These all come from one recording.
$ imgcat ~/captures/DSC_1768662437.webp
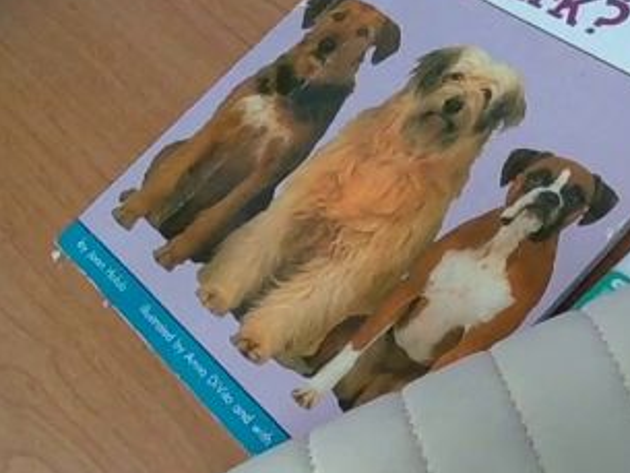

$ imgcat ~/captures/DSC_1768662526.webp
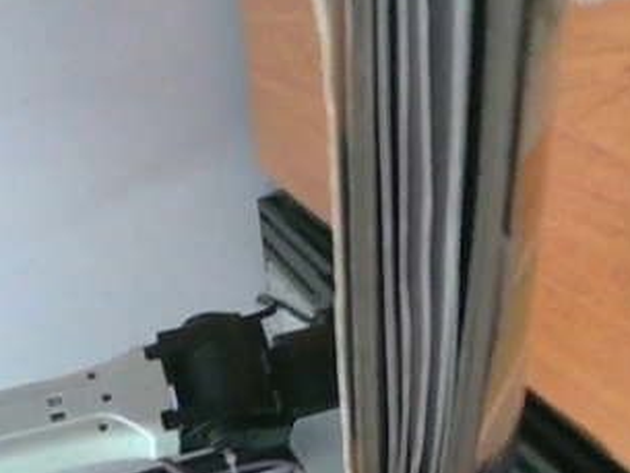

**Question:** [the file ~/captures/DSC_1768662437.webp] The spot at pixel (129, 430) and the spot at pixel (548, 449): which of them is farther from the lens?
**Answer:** the spot at pixel (129, 430)

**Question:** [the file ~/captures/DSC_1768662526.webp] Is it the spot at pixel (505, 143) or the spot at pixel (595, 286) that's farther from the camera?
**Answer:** the spot at pixel (595, 286)

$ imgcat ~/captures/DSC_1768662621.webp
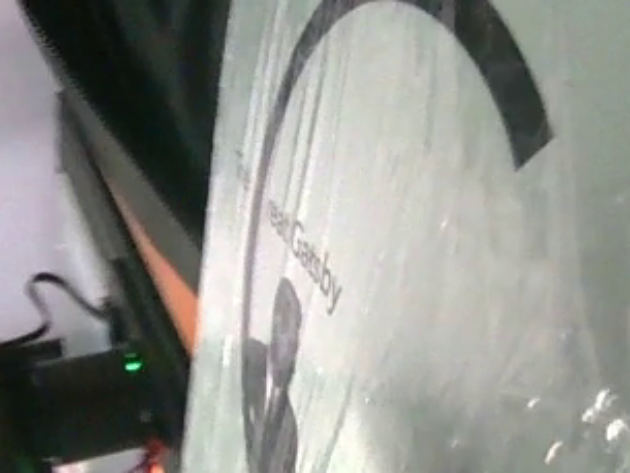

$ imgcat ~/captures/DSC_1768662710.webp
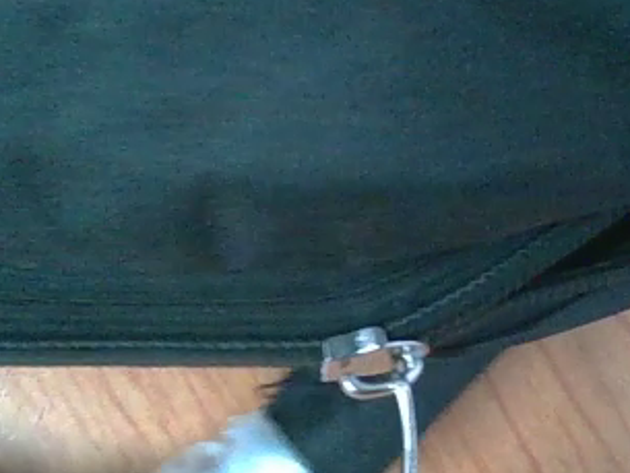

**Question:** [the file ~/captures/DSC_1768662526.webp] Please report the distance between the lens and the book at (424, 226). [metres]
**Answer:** 0.054 meters

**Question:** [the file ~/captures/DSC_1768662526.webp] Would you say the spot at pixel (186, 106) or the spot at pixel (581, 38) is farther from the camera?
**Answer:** the spot at pixel (186, 106)

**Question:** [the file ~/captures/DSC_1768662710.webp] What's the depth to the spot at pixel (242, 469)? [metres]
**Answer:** 0.138 meters

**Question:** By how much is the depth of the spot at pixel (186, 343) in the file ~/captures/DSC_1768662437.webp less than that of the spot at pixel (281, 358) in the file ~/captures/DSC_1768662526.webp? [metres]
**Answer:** 0.294 meters

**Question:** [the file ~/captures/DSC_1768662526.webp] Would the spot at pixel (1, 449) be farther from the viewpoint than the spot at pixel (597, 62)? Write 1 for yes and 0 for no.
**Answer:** 1

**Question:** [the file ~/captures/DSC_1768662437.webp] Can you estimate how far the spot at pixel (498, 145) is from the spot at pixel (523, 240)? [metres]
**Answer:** 0.036 meters

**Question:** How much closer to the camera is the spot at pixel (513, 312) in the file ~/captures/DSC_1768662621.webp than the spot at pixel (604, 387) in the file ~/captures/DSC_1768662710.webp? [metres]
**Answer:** 0.074 meters

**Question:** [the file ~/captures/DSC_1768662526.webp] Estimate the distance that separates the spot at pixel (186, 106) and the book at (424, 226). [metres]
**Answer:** 0.783 meters

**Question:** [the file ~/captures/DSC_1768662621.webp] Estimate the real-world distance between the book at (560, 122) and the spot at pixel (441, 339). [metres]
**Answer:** 0.029 meters

